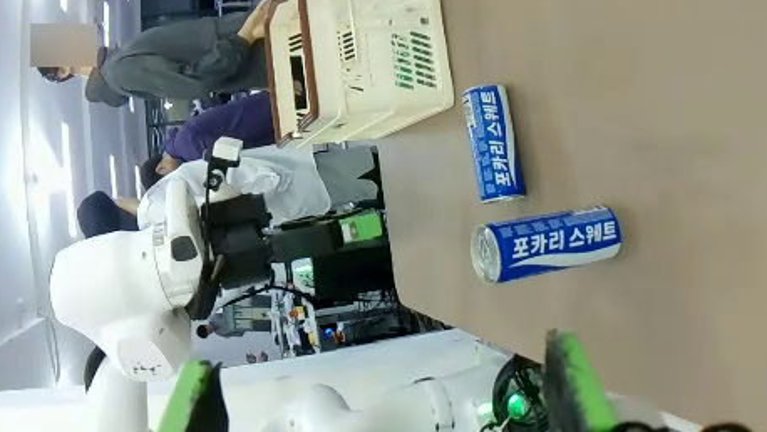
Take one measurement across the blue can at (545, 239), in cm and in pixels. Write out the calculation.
True size ~ 4.6 cm
Opposite edges: (542, 216), (550, 269)
Size in pixels = sqrt((550 - 542)**2 + (269 - 216)**2) = 54 px
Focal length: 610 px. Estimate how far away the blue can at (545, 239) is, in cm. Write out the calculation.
Depth = focal length * true size / size in pixels = 610 * 4.6 / 54 = 52.0 cm
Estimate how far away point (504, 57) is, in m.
0.684
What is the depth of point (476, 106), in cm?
68.4
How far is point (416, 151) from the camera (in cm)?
100.5
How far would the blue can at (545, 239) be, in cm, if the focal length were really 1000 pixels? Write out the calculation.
Depth = focal length * true size / size in pixels = 1000 * 4.6 / 54 = 85.2 cm
